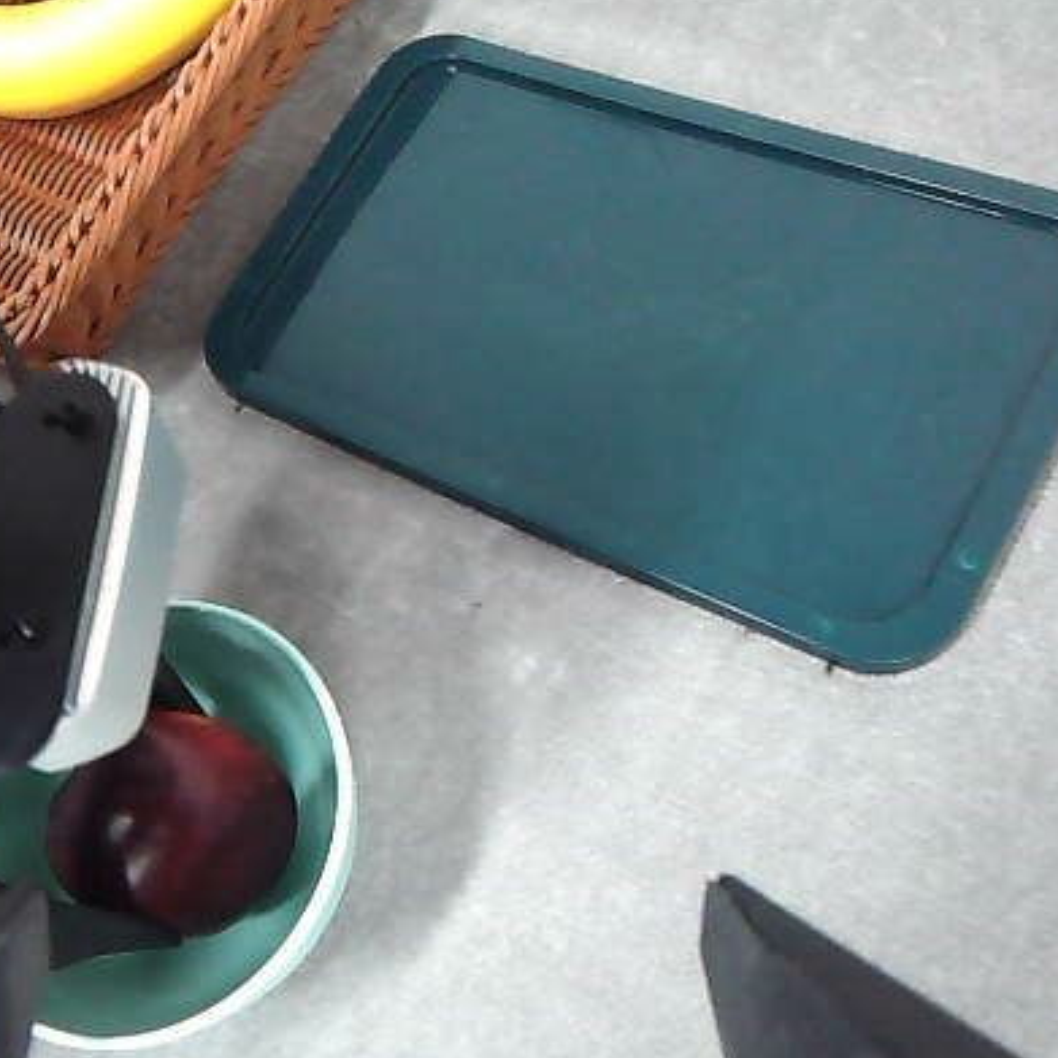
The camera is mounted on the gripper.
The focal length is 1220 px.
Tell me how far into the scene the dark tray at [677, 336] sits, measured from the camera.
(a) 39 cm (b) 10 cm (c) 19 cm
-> a
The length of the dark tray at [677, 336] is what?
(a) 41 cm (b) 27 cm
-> b
